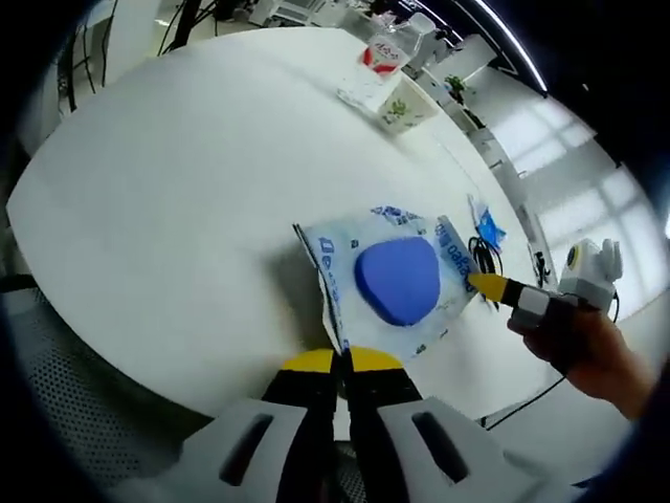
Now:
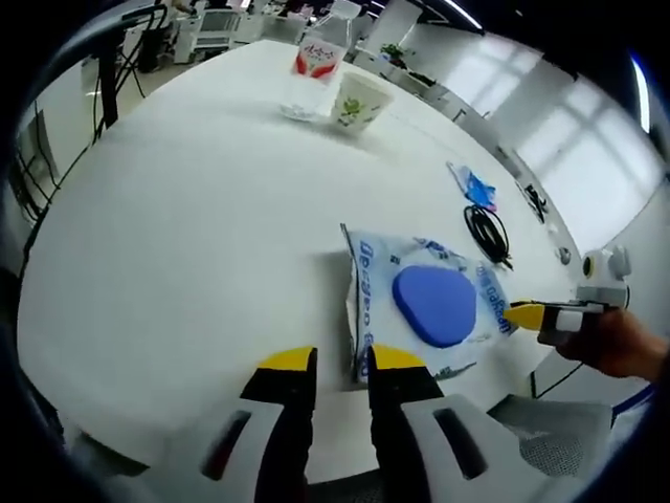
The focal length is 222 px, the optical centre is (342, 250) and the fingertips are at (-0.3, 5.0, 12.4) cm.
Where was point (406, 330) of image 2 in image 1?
[371, 315]
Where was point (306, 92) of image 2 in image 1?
[363, 83]
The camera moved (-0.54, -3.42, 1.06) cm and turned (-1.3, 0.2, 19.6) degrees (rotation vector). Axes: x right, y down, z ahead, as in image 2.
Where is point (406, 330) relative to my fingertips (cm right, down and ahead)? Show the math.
In image 1: (371, 315)
Lens distortion: too large to triangulate
Depth by eye ~ 15.3 cm
Right of the camera ~ 4.8 cm
Down from the camera ~ 6.0 cm
From the fingertips = (right, down, depth) - fingertips = (4.8, 6.0, 15.3) - (-0.3, 5.0, 12.4) = (5.1, 1.0, 2.9) cm
Would closing now pinch that exact spot? no
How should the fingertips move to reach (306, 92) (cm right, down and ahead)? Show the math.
In image 1: (363, 83)
Lens distortion: too large to triangulate
Depth by eye ~ 22.1 cm
Right of the camera ~ -4.5 cm
Down from the camera ~ -19.4 cm
From the fingertips = (right, down, depth) - fingertips = (-4.5, -19.4, 22.1) - (-0.3, 5.0, 12.4) = (-4.2, -24.4, 9.7) cm
Would closing now pinch that exact spot? no
